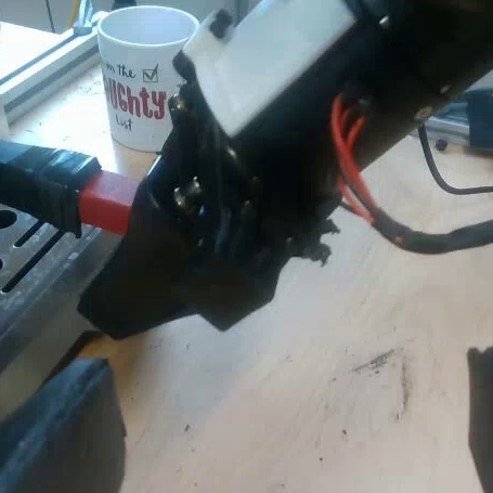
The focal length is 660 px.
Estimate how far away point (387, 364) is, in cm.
39.4
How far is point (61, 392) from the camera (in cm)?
10.0
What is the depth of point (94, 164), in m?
0.261
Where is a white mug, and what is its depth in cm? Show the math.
Pixel: (142, 76)
Edges: (116, 142), (153, 6)
Apparent size = sqrt((153 - 116)^2 + (142 - 6)^2) = 141 px
Real size: about 11.8 cm
Depth = focal length * real size / apparent size = 660 * 11.8 / 141 = 55.2 cm
